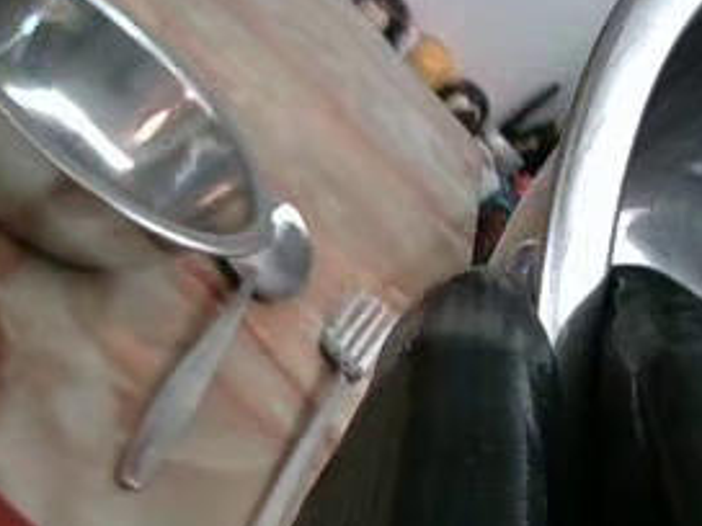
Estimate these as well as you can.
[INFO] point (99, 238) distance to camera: 31.4 cm
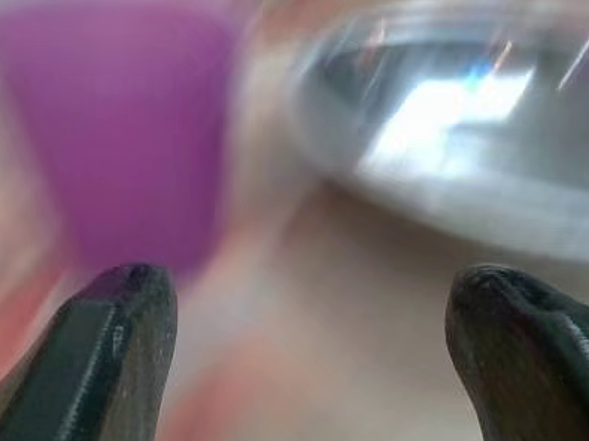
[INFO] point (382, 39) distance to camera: 26.5 cm
